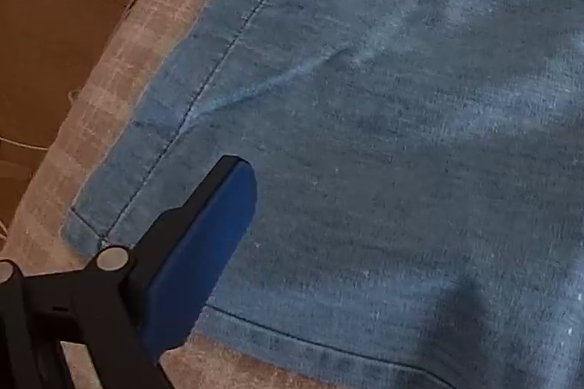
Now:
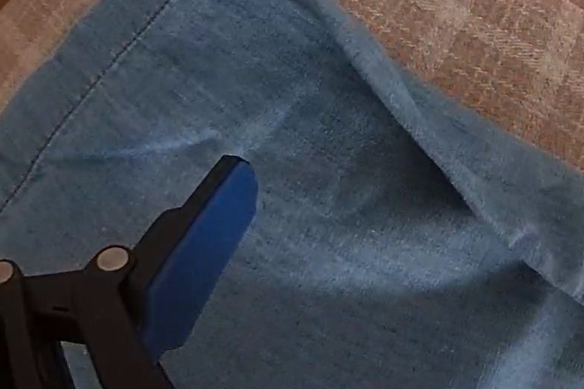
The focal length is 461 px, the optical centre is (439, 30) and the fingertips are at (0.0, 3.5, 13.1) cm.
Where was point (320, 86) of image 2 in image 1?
[419, 2]
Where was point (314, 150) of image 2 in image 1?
[426, 43]
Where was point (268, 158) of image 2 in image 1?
[392, 54]
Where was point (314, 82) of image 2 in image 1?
[413, 1]
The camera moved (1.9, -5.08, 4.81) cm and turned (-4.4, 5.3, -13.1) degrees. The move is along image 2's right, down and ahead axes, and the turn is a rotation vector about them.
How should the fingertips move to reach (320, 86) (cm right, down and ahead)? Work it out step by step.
Same point in image 1: (419, 2)
Lens distortion: small
Without the rotation = (419, 2) rotated by (4.4, -5.3, 13.1) degrees = (387, -43)
Parallax in y = -43 - 86 = -129 px
Pixels from centre = -43 - 30 = -73 px
Depth = (focal length * move down - pixels from centre * move ahead) / parallax = (461 * (-5.08) - (-73) * 4.81) / (-129) = (-2341.88 - (-351.13)) / (-129) = -1990.75 / (-129) = 15.4 cm
Right of the camera = (x - centre x) * depth / focal length = (320 - 439) * 15.4 / 461 = -4.0 cm
Down from the camera = (y - centre y) * depth / focal length = (86 - 30) * 15.4 / 461 = 1.9 cm
From the fingertips = (right, down, depth) - fingertips = (-4.0, 1.9, 15.4) - (0.0, 3.5, 13.1) = (-4.0, -1.6, 2.3) cm
If I closed now, would that point be between the fingertips? no
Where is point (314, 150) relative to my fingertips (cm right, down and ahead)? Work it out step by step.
Same point in image 1: (426, 43)
Lens distortion: small
Without the rotation = (426, 43) rotated by (4.4, -5.3, 13.1) degrees = (385, 0)
Parallax in y = 0 - 150 = -150 px
Pixels from centre = 0 - 30 = -30 px
Depth = (focal length * move down - pixels from centre * move ahead) / parallax = (461 * (-5.08) - (-30) * 4.81) / (-150) = (-2341.88 - (-144.3)) / (-150) = -2197.58 / (-150) = 14.7 cm
Right of the camera: about -4.2 cm
Down from the camera: about 4.0 cm
From the fingertips = (right, down, depth) - fingertips = (-4.2, 4.0, 14.7) - (0.0, 3.5, 13.1) = (-4.2, 0.5, 1.6) cm
If I closed now, would that point be between the fingertips? maybe
